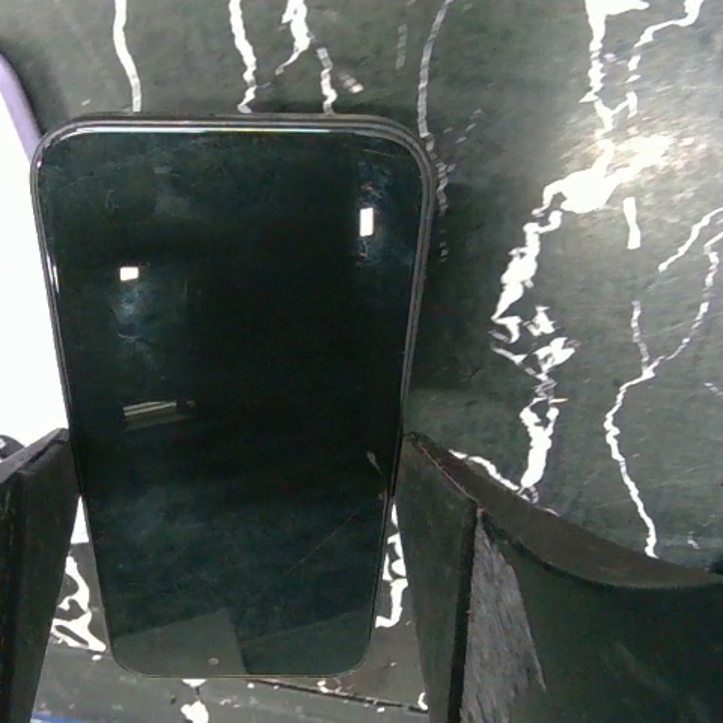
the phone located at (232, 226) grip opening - 69 mm
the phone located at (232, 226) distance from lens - 120 mm
